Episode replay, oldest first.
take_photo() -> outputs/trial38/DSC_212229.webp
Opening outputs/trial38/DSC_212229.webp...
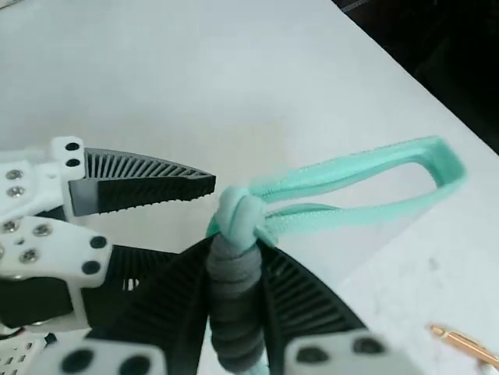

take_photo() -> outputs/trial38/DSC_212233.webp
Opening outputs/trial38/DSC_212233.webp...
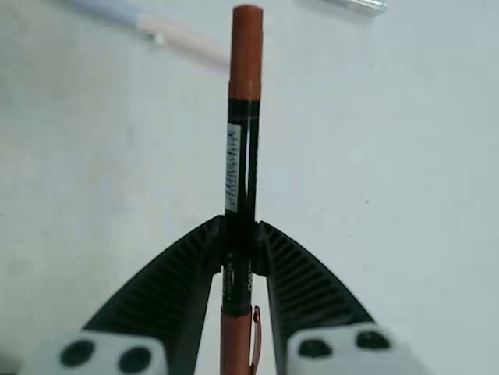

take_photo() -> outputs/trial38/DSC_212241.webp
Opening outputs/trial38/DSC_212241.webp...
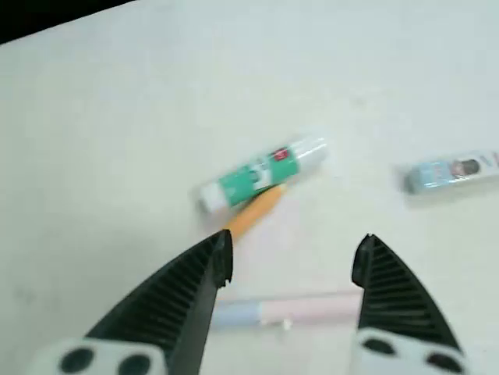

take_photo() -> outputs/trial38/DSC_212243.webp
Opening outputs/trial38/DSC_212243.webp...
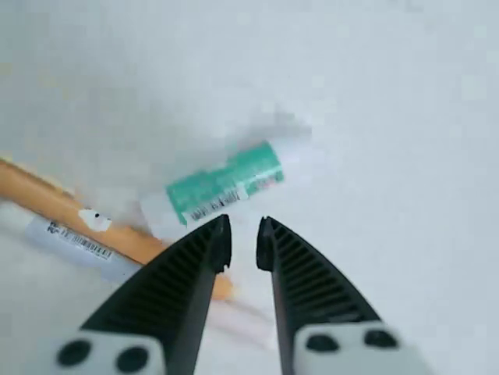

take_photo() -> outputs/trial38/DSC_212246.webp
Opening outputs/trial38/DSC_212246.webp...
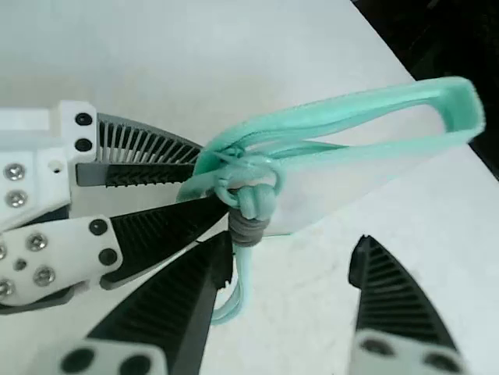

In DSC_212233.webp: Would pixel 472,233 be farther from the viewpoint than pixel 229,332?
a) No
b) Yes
b

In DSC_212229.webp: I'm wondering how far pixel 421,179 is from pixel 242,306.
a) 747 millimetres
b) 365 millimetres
b

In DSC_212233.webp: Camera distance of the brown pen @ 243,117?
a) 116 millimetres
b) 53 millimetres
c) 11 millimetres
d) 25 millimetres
a

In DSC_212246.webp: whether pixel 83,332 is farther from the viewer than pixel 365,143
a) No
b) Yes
a

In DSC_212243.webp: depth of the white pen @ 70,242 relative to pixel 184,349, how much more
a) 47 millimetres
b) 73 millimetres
b

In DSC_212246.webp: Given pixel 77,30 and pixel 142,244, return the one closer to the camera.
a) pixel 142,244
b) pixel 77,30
a

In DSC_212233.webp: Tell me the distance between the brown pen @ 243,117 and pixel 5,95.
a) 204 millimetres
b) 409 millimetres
a

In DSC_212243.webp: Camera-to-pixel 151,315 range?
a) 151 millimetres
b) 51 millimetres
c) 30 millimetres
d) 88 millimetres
d

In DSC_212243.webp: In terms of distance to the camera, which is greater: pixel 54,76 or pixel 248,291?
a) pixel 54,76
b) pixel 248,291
b

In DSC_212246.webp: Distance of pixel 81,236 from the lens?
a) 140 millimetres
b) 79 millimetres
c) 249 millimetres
a

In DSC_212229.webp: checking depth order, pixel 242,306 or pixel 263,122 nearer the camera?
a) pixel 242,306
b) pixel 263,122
a

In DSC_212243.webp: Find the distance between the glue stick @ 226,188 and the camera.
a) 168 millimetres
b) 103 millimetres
a

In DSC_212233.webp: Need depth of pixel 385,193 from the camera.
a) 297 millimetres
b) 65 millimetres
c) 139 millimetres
a

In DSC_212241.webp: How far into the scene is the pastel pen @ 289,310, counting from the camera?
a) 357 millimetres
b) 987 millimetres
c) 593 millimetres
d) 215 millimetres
d

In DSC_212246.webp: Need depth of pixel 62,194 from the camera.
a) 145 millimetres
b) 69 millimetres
a

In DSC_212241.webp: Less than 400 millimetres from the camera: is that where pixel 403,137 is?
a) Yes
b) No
a

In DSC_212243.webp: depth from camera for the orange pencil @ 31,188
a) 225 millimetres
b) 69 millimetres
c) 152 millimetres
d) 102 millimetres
c

